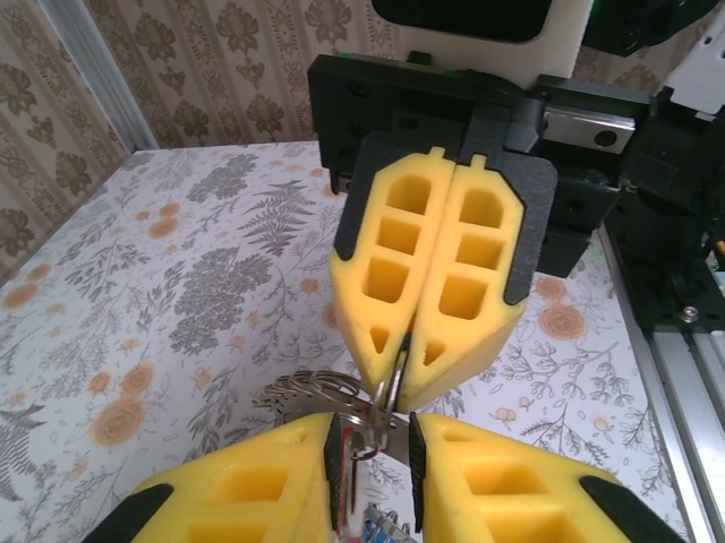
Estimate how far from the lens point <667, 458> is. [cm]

30.1 centimetres

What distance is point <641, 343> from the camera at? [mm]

366 millimetres

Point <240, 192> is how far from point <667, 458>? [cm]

55.6 centimetres

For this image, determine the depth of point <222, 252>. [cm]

53.0 centimetres

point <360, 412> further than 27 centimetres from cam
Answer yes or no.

No

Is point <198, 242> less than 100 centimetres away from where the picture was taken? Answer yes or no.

Yes

